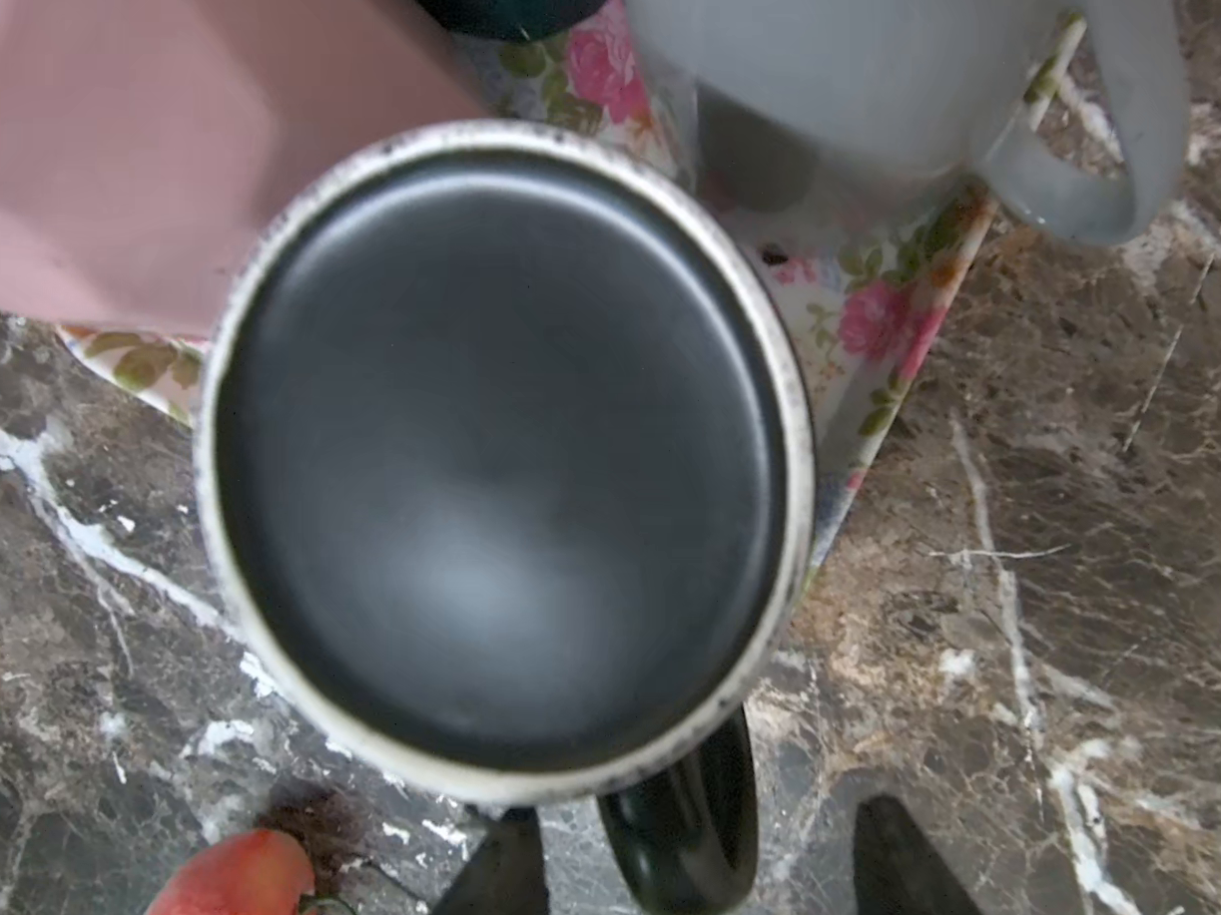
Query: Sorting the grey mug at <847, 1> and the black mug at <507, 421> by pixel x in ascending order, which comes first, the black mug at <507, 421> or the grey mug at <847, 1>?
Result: the black mug
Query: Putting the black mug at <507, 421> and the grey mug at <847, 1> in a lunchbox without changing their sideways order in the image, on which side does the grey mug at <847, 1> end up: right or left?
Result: right
